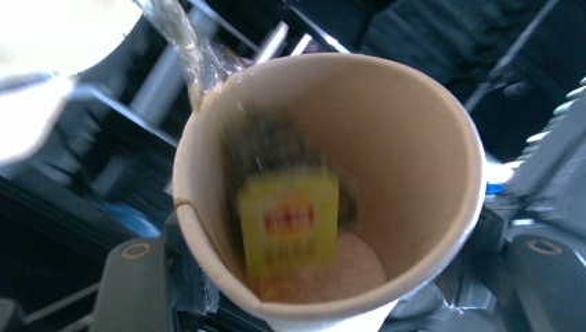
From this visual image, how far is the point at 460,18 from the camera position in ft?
6.103

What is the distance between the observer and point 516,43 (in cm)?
182.9

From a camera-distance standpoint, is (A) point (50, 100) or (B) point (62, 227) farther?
(B) point (62, 227)

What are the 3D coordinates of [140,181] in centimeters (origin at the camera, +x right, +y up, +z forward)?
(-92.5, -9.8, 181.9)

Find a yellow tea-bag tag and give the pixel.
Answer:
[286, 223]

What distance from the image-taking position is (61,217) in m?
1.125

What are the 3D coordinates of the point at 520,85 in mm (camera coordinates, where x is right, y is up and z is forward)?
(1463, 518, 1914)

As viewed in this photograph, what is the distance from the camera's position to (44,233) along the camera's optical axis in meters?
1.088

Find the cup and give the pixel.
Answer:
(416, 139)

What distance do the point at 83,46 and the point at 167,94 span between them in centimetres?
163.9

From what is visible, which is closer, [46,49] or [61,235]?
[46,49]

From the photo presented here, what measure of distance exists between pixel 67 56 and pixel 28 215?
1101 mm

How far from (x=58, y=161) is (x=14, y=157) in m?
1.625

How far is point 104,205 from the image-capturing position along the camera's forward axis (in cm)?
167.6

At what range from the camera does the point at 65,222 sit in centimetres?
112.8

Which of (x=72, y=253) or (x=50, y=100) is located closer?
(x=50, y=100)

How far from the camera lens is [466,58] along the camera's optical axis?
1951 millimetres

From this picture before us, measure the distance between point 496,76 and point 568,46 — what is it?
408mm

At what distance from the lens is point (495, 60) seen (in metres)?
1.884
